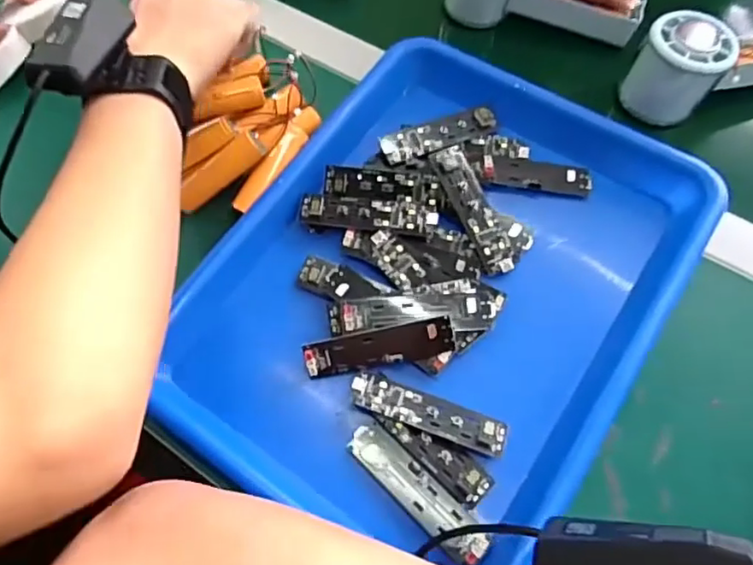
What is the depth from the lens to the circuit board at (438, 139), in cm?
43.3
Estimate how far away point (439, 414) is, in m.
0.35
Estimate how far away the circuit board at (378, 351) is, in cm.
36.7
